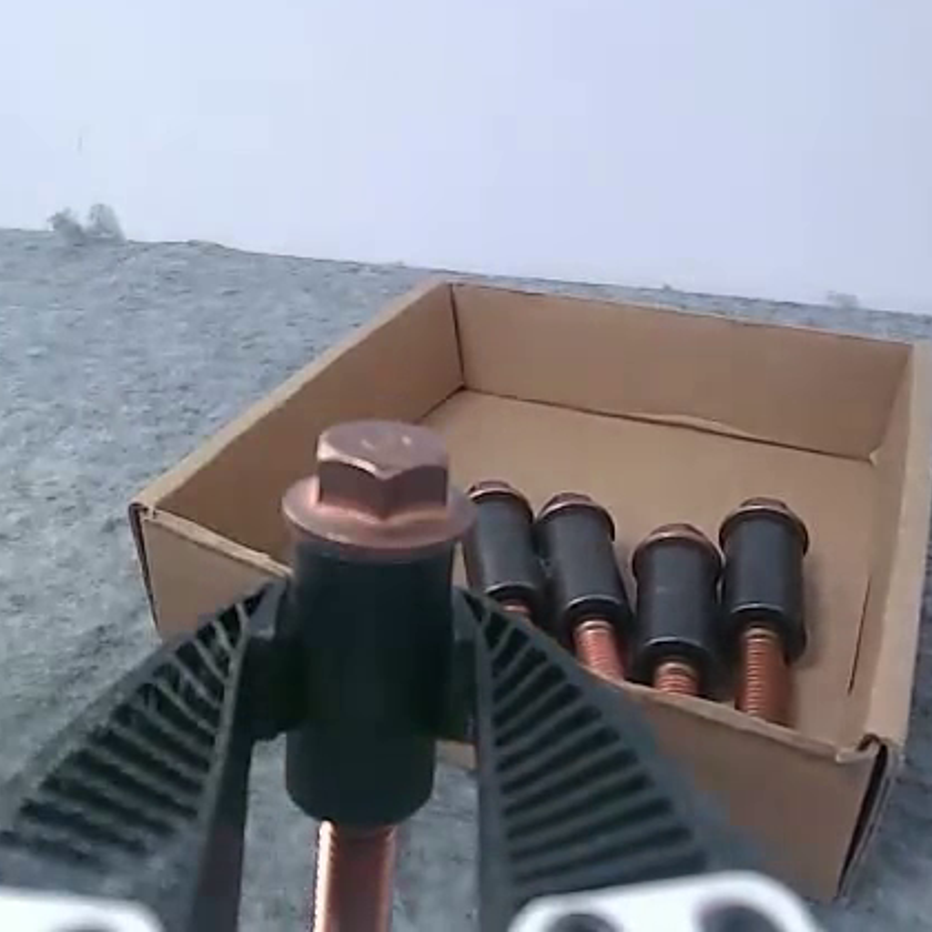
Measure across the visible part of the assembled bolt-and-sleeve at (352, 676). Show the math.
Actual span ≈ 1.7 cm
Edge pixels: (298, 676), (447, 676)
Span in the image = 447 − 298 = 149 px
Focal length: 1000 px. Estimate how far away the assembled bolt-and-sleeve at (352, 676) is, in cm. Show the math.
Depth = focal length × actual span / span in the image = 1000 × 1.7 / 149 = 11.4 cm
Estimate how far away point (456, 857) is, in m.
0.187
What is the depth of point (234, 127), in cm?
46.6
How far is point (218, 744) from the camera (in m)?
0.092
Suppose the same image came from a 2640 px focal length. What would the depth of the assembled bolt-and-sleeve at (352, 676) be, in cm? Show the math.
Depth = focal length × actual span / span in the image = 2640 × 1.7 / 149 = 30.1 cm
